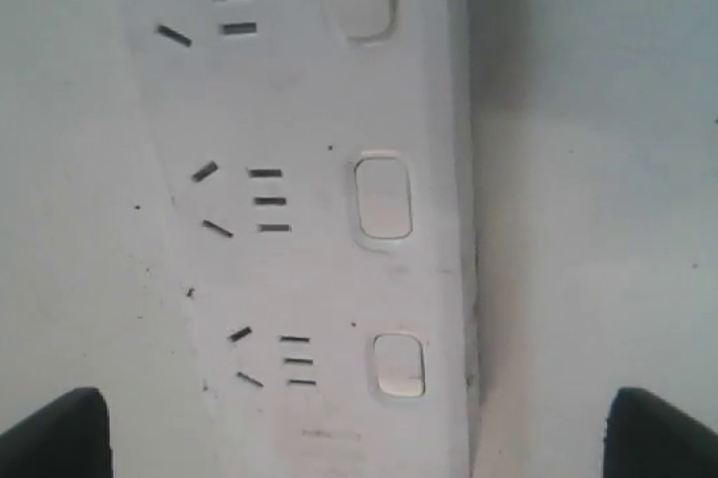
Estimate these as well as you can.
Q1. Check the distance from my fingertips to the power strip near <314, 238>. No need to be exact. Write numbers in words.
A1. forty-three millimetres

